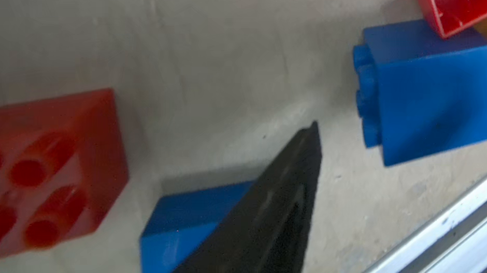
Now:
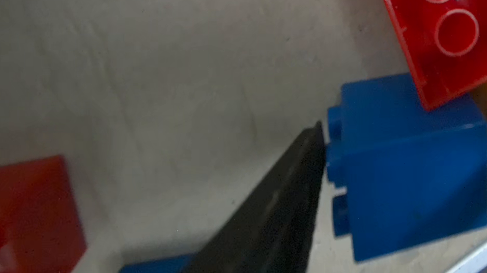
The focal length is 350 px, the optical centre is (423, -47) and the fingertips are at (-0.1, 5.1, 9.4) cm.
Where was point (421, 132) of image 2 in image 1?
[441, 52]
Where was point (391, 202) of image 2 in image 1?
[416, 113]
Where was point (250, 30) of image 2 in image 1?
out of view
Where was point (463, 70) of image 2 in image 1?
[472, 6]
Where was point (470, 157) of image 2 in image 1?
[479, 77]
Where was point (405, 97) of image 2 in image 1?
[420, 34]
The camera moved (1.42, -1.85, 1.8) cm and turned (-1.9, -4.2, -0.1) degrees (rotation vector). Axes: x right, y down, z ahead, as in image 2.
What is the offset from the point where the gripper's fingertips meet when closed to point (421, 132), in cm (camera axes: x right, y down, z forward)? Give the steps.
In image 1: (441, 52)
Lens distortion: small
With the camera's turn undone = (441, 52) rotated by (1.9, 4.2, 0.1) degrees = (466, 40)
Parallax in y = 40 - 132 = -92 px
Pixels from centre = 40 - (-47) = 87 px
Depth = (focal length * move down - pixels from centre * move ahead) / parallax = (350 * (-1.85) - 87 * 1.8) / (-92) = (-647.5 - 156.6) / (-92) = -804.1 / (-92) = 8.7 cm
Right of the camera: about 0.0 cm
Down from the camera: about 4.2 cm
Offset = (right, down, depth) - fingertips = (0.0, 4.2, 8.7) - (-0.1, 5.1, 9.4) = (0.1, -0.9, -0.7) cm
Between the fingers? maybe
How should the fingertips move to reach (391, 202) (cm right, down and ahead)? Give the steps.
In image 1: (416, 113)
Lens distortion: small
With the camera's turn undone = (416, 113) rotated by (1.9, 4.2, 0.1) degrees = (441, 99)
Parallax in y = 99 - 202 = -103 px
Pixels from centre = 99 - (-47) = 146 px
Depth = (focal length * move down - pixels from centre * move ahead) / parallax = (350 * (-1.85) - 146 * 1.8) / (-103) = (-647.5 - 262.8) / (-103) = -910.3 / (-103) = 8.8 cm
Right of the camera: about -0.8 cm
Down from the camera: about 5.9 cm
Offset = (right, down, depth) - fingertips = (-0.8, 5.9, 8.8) - (-0.1, 5.1, 9.4) = (-0.7, 0.8, -0.6) cm
Between the fingers? yes
